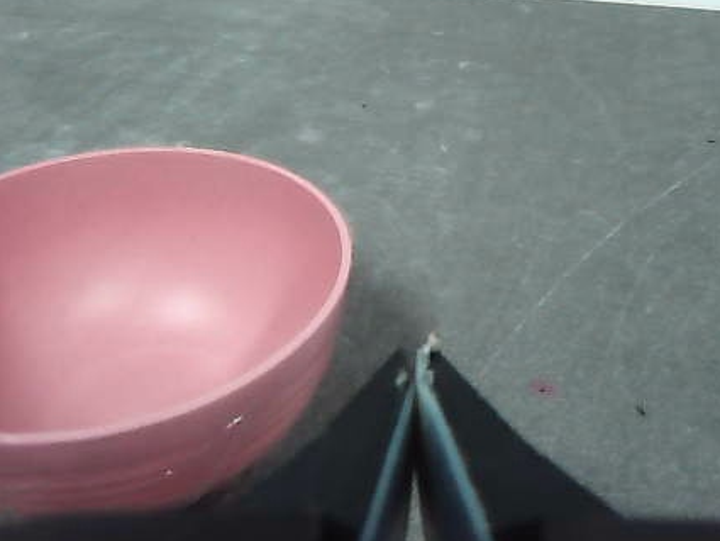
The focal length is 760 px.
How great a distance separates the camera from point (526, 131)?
1.578 feet

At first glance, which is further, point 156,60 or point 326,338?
point 156,60

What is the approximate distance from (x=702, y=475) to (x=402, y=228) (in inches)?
7.28

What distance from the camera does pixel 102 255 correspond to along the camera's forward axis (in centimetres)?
31.1

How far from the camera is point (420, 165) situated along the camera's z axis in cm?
44.6

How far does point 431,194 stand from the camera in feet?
1.378

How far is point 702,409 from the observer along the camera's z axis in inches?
11.41

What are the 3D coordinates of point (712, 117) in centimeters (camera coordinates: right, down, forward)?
(23.8, -10.3, 49.7)

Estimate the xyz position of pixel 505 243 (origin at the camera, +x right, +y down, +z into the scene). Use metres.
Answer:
(0.074, -0.014, 0.381)

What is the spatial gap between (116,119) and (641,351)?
350mm

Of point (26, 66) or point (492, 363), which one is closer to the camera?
point (492, 363)

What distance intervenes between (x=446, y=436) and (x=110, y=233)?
0.242 m

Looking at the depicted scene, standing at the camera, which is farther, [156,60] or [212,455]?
[156,60]

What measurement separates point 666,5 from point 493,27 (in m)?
0.187

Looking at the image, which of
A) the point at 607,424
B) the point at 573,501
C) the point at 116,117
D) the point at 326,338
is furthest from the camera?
the point at 116,117

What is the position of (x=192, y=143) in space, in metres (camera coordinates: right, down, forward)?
(-0.101, -0.077, 0.468)

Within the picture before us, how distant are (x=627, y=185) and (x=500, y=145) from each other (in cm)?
8.3

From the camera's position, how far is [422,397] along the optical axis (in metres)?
0.111

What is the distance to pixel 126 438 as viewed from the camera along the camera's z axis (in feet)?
0.624

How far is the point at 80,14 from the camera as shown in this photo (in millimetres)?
657

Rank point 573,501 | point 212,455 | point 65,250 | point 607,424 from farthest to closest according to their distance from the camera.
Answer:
point 65,250 → point 607,424 → point 212,455 → point 573,501

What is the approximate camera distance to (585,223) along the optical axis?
395mm

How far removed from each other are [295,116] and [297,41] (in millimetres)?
141
